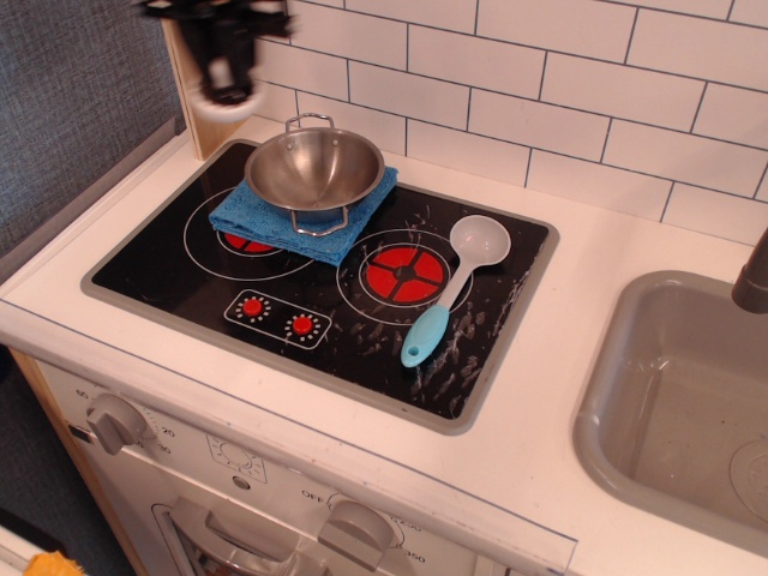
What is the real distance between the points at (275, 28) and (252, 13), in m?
0.018
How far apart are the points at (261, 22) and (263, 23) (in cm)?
0.2
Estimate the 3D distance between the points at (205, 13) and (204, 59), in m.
0.032
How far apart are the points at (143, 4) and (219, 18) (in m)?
0.054
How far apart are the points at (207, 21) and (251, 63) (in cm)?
4.1
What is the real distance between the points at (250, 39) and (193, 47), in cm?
3.6
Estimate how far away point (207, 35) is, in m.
0.455
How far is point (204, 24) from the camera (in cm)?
44.2
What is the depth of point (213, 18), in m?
0.436
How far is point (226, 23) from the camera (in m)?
0.424
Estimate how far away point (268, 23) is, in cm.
42.5
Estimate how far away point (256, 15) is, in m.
0.430
